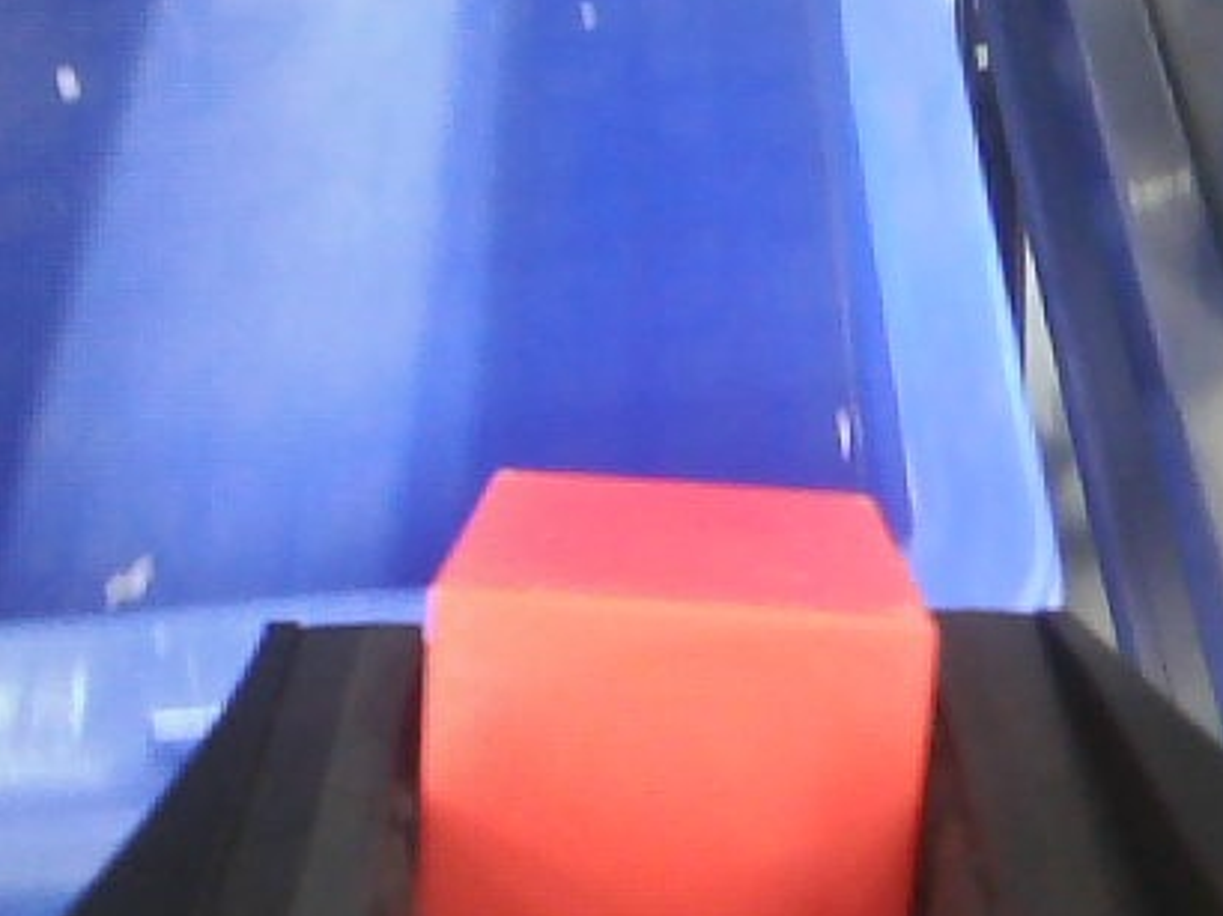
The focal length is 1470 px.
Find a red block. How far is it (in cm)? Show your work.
Location: (681, 678)
Edge pixels: (424, 759), (921, 790)
Size in the image = √((921 − 424)² + (790 − 759)²) = 498 px
Physical size ≈ 3.2 cm
Distance from the camera = focal length × physical size ÷ size in the image = 1470 × 3.2 ÷ 498 = 9.4 cm
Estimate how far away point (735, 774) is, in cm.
9.4
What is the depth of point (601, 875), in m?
0.095
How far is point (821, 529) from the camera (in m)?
0.116
